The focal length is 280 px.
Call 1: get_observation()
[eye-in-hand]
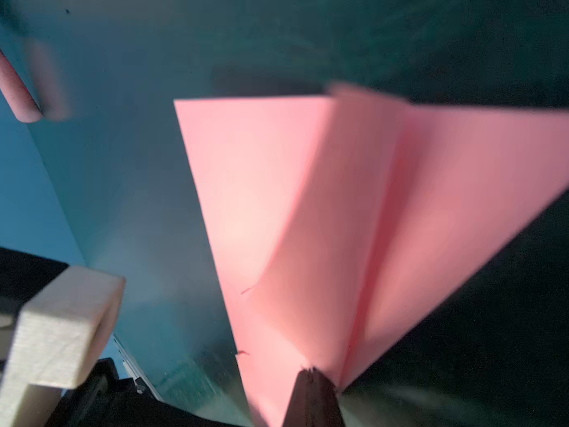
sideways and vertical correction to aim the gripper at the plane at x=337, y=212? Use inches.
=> right 0.3 inches / up 2.4 inches
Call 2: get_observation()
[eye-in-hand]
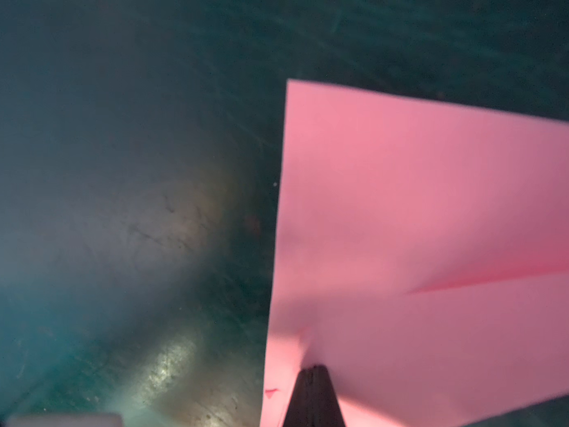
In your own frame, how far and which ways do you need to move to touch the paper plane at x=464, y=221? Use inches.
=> right 1.4 inches / up 2.4 inches / back 0.3 inches
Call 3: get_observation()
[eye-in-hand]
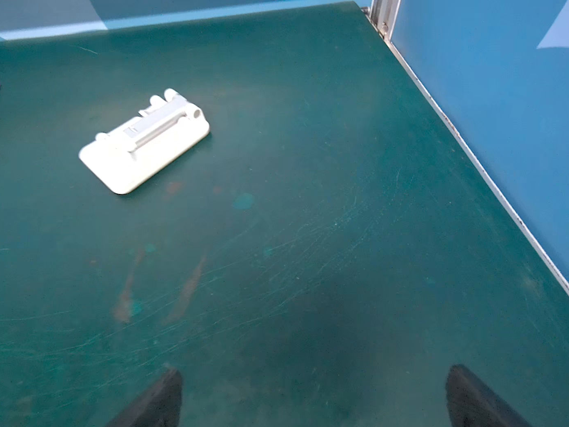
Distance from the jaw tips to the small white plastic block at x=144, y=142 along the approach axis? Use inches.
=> approximately 7.7 inches
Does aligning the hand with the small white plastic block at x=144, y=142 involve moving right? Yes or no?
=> no
